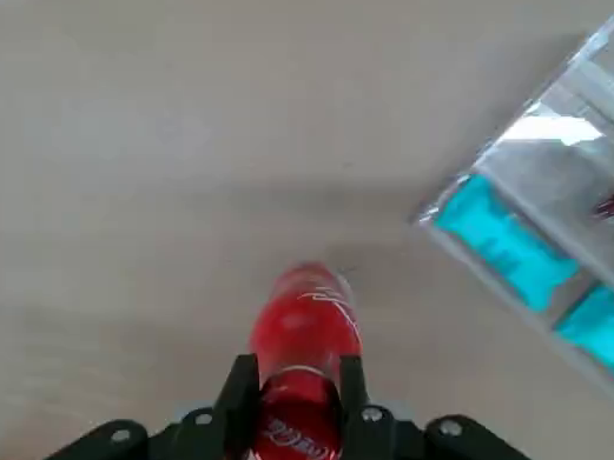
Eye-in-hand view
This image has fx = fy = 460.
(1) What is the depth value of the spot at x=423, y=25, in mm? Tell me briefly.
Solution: From where the picture was taken, the spot at x=423, y=25 is about 414 mm away.
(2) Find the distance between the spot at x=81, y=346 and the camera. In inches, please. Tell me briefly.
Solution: The distance between the lens and the spot at x=81, y=346 is 24.2 in.
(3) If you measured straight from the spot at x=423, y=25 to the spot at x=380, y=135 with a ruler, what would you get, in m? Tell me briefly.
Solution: The distance separating the spot at x=423, y=25 and the spot at x=380, y=135 is roughly 0.110 m.
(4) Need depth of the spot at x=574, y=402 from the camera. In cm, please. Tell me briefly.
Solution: Relative to the camera, the spot at x=574, y=402 sits at a depth of 41.8 cm.
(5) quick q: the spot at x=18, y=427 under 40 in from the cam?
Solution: yes
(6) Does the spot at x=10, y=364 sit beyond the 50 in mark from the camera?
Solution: no
